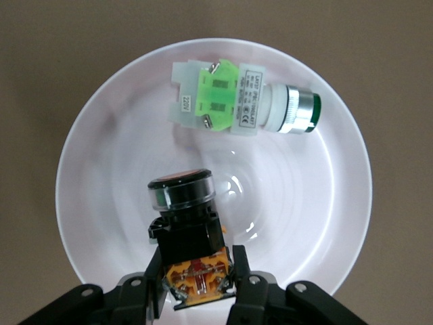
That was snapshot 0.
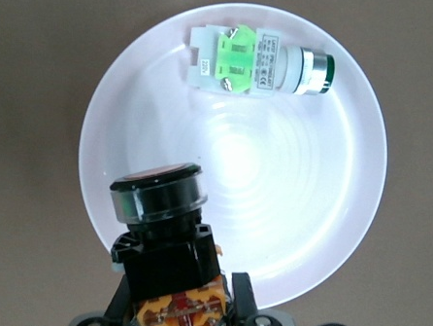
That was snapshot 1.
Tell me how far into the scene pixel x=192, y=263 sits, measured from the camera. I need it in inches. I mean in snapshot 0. 5.2
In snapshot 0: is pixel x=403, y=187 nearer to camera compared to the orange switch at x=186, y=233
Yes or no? no
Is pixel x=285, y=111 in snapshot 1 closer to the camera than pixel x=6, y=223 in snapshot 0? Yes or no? no
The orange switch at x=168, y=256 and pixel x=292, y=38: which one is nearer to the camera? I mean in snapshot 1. orange switch at x=168, y=256
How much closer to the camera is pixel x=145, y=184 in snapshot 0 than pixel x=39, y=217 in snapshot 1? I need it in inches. 2.7
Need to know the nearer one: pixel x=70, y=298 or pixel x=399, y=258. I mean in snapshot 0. pixel x=70, y=298
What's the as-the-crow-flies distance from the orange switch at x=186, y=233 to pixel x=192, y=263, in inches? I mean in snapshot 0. 0.7
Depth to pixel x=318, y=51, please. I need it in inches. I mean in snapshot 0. 6.5
